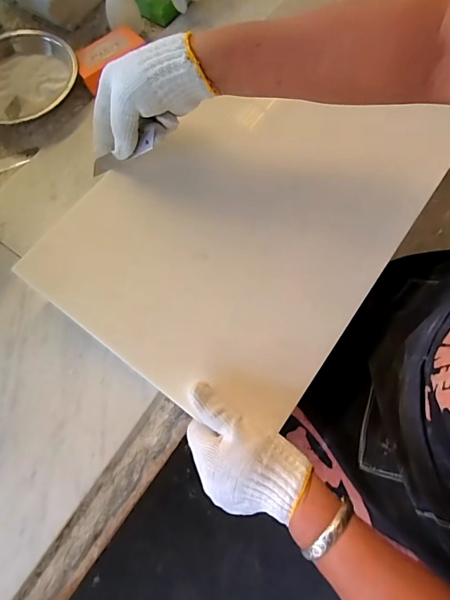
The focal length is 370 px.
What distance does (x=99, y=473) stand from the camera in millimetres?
366

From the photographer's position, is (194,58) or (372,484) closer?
(194,58)

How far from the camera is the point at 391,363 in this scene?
466 mm

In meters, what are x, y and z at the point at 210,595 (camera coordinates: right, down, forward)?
(-0.045, 0.870, 1.221)

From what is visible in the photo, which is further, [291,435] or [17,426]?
[291,435]

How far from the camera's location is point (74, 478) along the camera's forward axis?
367 millimetres

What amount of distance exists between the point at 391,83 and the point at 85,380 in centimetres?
39.5

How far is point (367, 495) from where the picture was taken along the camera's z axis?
0.44 metres

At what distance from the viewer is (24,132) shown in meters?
0.47

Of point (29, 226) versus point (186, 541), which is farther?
point (186, 541)

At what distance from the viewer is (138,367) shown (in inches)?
14.45

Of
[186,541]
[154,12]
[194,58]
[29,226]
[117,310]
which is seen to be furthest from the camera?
[186,541]

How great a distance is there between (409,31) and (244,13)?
30.5 centimetres

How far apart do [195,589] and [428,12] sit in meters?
1.47

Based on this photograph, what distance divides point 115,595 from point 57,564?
41.10 inches

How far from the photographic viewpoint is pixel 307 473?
13.41 inches

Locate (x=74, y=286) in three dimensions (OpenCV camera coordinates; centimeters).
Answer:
(-14.9, -1.6, 36.6)

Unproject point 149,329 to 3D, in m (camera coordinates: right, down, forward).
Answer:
(-0.076, 0.026, 0.375)

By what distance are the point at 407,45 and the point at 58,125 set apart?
0.42 metres

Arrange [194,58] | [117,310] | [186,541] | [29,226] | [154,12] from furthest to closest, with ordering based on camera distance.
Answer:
1. [186,541]
2. [154,12]
3. [29,226]
4. [117,310]
5. [194,58]

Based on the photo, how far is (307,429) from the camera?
0.49 m

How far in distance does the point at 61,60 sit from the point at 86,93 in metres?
0.05

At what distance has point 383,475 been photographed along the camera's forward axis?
1.432 feet
